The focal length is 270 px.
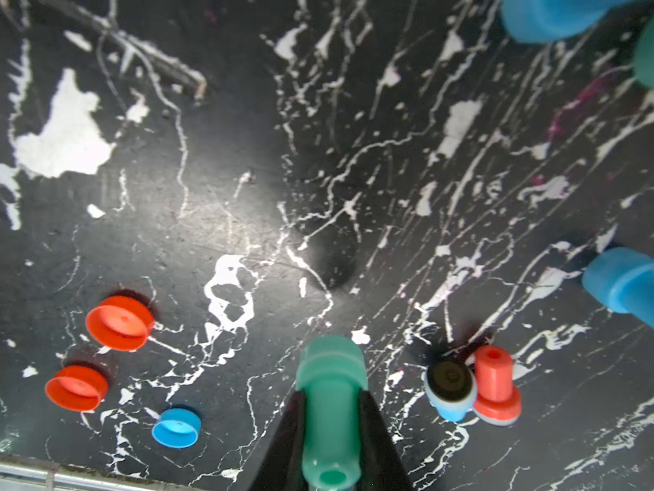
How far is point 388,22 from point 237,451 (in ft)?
0.802

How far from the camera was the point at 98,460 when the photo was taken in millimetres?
195

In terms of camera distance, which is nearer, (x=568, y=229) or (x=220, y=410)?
(x=568, y=229)

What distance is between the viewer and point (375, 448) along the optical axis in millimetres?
68

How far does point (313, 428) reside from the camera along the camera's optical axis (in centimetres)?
7.5

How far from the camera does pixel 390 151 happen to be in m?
0.107

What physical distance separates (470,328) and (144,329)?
168 millimetres

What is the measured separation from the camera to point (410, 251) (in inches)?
4.99

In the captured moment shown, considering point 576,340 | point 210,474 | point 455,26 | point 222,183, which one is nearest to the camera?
point 455,26

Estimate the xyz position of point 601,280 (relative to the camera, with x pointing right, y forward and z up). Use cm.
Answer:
(13.0, 12.4, -1.6)

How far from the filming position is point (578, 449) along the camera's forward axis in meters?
0.206

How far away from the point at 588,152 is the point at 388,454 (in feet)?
0.427

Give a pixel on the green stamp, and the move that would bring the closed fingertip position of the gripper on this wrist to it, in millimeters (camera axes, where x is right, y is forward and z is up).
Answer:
[329, 361], offset (-3, -3, 16)

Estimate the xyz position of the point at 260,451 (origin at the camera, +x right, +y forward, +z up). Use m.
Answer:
(-0.047, 0.195, -0.137)

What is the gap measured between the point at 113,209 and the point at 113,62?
5.1 centimetres

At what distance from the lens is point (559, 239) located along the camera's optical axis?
12.5 centimetres

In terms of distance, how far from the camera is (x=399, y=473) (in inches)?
2.45

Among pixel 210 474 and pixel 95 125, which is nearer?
pixel 95 125
